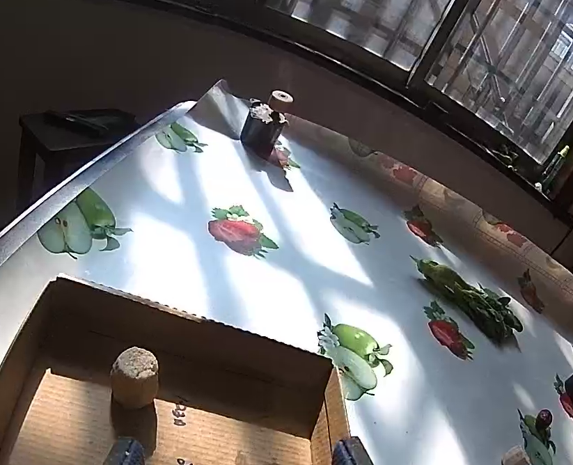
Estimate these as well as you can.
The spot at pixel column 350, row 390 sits 0.32 m from the camera.
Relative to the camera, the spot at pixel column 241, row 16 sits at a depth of 1.28 m.
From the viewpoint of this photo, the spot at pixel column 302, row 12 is 1.29 m away.
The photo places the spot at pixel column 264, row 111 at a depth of 0.64 m.
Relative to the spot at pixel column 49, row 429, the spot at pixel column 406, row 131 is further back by 1.09 m.
